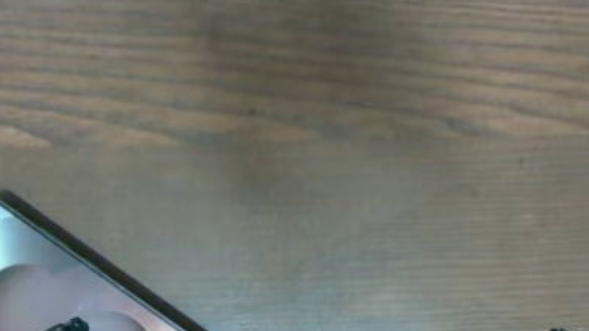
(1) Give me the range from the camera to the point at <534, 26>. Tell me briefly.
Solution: Maybe 0.330 m.
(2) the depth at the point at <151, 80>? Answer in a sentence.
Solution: I'd say 0.313 m.
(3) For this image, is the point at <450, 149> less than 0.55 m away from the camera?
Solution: yes
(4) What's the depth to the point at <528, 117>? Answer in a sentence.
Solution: It's about 0.317 m away.
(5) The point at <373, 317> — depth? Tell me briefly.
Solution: 0.289 m.
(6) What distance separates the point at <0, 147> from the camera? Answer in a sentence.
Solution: The point at <0, 147> sits about 0.301 m away.
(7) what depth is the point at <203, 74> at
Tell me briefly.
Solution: 0.314 m.
